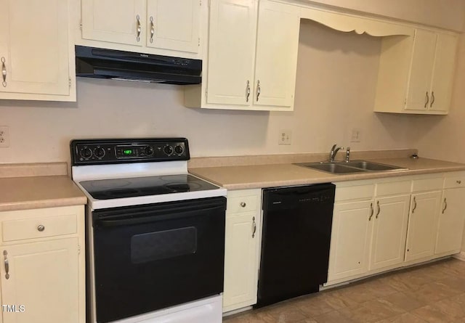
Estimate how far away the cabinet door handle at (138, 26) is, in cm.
217.4
